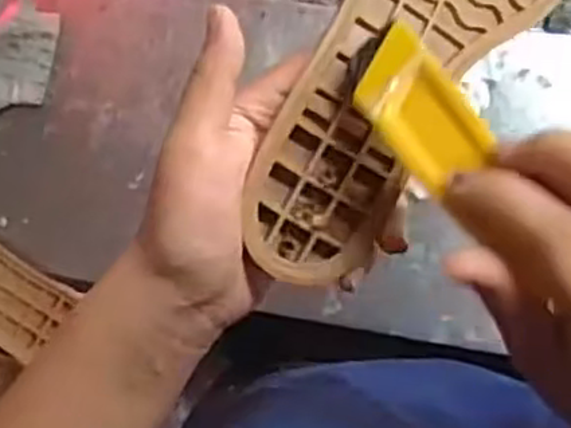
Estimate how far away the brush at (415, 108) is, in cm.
33.4
